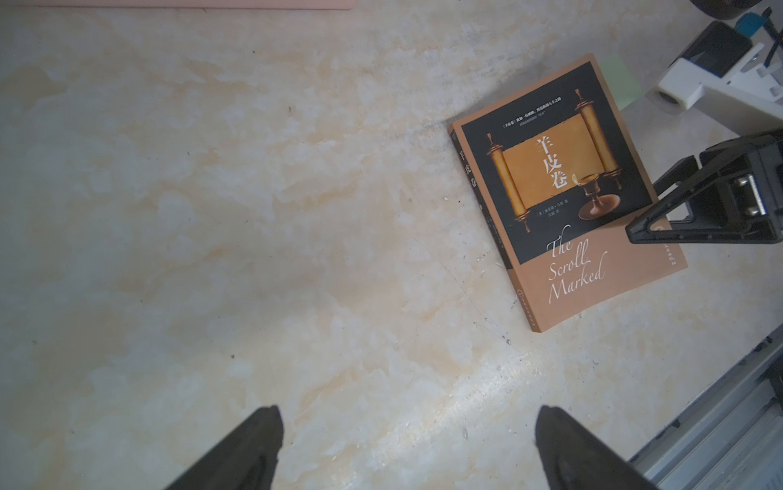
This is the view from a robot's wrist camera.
what's the forward distance to the book at column 558, row 179 from the fingertips along the gripper's axis
(Unit: inches)
7.7 inches.
Which way and how far, horizontally and vertically, to line the fingers up with the book at column 558, row 179 (inches)?
6.1 inches to the right and 1.0 inches up.
